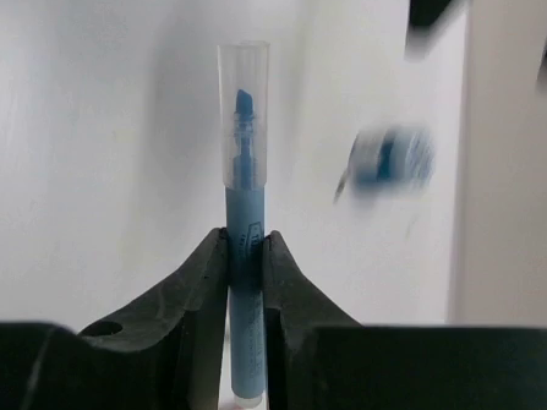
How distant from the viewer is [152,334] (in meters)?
0.072

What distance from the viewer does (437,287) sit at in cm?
64.4

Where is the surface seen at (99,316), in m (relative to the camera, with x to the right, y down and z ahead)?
(-0.117, 0.075, 0.325)

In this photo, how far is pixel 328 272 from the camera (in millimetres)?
489

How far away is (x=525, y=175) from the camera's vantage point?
2.285ft

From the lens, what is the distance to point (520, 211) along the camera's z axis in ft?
2.295

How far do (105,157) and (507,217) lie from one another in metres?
0.603

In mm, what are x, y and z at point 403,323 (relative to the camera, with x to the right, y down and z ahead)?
(156, 142, 587)

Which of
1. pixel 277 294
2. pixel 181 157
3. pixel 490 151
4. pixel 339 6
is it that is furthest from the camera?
pixel 490 151

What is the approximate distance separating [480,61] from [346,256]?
0.453m

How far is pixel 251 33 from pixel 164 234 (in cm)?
19.2

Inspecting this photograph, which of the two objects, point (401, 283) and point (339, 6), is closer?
point (339, 6)

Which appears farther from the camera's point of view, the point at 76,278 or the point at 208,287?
the point at 76,278

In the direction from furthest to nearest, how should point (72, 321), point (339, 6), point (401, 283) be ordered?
point (401, 283) > point (339, 6) > point (72, 321)

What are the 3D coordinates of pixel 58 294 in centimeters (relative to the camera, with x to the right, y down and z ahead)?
(-13.7, 5.7, 30.5)

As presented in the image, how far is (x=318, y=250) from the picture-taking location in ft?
1.567

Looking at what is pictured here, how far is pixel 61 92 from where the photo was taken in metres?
0.304

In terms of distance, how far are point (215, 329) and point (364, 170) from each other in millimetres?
436

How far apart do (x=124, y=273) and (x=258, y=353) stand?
21.2 centimetres

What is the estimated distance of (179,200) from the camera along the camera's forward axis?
0.366m

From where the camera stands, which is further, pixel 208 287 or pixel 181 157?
pixel 181 157

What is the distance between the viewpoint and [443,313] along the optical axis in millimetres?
658
